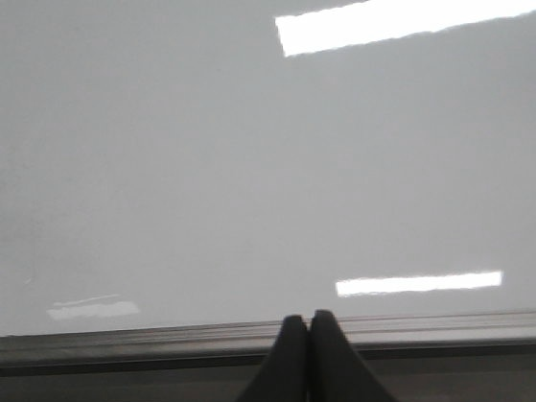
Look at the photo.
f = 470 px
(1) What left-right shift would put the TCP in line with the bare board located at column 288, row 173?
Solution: 1.3 centimeters left.
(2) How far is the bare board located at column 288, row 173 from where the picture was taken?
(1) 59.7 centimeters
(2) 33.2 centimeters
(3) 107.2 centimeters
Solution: (2) 33.2 centimeters
